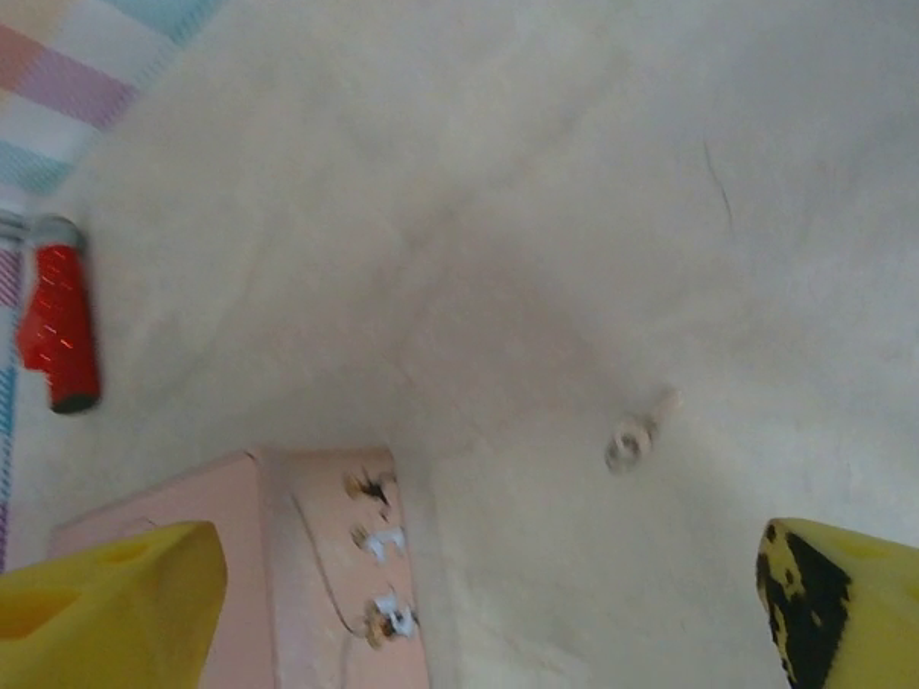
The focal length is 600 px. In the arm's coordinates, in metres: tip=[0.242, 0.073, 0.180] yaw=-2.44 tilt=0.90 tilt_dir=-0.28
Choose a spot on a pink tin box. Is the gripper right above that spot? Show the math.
Pink tin box: at (309, 520)
Spot straight below the gripper: (742, 504)
Error right in the image ~ -0.178 m
Error up in the image ~ -0.006 m
Image right, in the arm's axes = (cos(yaw), sin(yaw)) = (cos(-2.44), sin(-2.44)) = (-0.764, -0.645)
Image up, in the arm's axes = (-sin(yaw), cos(yaw)) = (0.645, -0.764)
Move = error right * image right + error up * image up = -0.178 * (-0.764, -0.645) + (-0.006) * (0.645, -0.764) = (0.132, 0.119) m
Goal = tip + move = (0.242, 0.073) + (0.132, 0.119) = (0.374, 0.192) m
Distance to move = sqrt(0.132**2 + 0.119**2) = 0.178 m
Lined up (within 0.02 m)? 0.178 >= 0.02, so no
